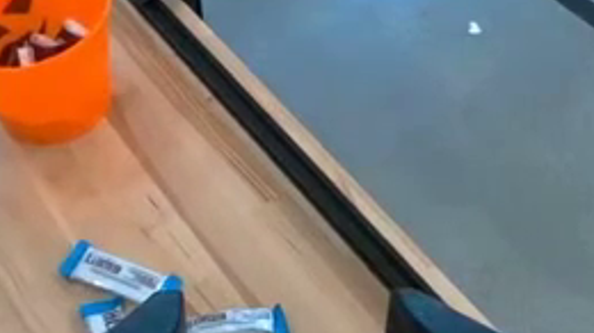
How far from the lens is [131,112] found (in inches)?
26.83

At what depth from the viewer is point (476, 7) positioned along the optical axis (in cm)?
204.3

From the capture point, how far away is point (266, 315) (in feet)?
1.803

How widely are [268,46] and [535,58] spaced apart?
675 mm

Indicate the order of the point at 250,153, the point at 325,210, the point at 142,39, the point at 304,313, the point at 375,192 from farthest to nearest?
the point at 375,192 > the point at 142,39 > the point at 250,153 > the point at 325,210 > the point at 304,313

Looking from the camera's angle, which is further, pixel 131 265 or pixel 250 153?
pixel 250 153

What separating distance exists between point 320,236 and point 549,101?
1395 mm

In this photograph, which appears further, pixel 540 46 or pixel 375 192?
pixel 540 46

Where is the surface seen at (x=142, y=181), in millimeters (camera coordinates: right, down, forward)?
(-135, 13, 637)

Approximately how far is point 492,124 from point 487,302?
0.471 m

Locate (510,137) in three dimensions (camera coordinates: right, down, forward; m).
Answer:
(0.494, -0.065, 1.790)

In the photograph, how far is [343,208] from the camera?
618 mm

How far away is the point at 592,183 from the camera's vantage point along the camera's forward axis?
1718 mm

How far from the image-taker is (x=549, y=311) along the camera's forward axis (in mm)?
1533

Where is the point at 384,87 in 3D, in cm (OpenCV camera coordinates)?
(21.2, -19.4, 187.1)

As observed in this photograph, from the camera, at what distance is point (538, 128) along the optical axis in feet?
5.925

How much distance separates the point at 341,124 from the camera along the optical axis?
1.799 metres

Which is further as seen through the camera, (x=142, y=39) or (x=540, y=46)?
(x=540, y=46)

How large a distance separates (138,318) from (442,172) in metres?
1.671

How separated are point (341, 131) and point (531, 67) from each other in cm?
52.5

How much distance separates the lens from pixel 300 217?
2.038ft

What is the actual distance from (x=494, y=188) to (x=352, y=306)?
1.197 metres

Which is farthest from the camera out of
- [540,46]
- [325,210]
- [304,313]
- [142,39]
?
[540,46]
